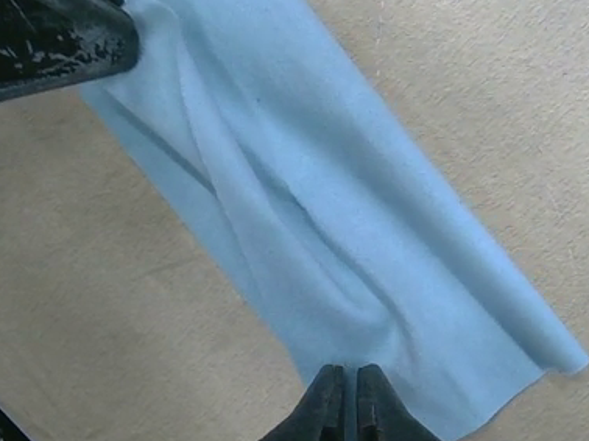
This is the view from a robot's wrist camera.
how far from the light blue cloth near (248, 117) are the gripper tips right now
0.067 m.
